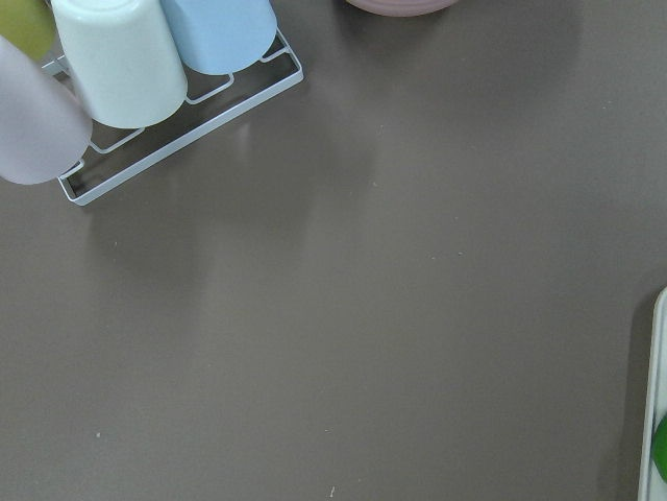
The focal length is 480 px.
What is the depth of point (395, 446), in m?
0.367
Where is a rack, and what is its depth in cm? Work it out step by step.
Position in the image: (119, 153)
Opposite edges: (58, 180), (290, 48)
Size in the image = √((290 − 58)² + (180 − 48)²) = 267 px
Real size ≈ 23.2 cm
Depth = focal length × real size ÷ size in the image = 480 × 23.2 ÷ 267 = 41.7 cm
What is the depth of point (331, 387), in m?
0.378
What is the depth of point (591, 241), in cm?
38.9
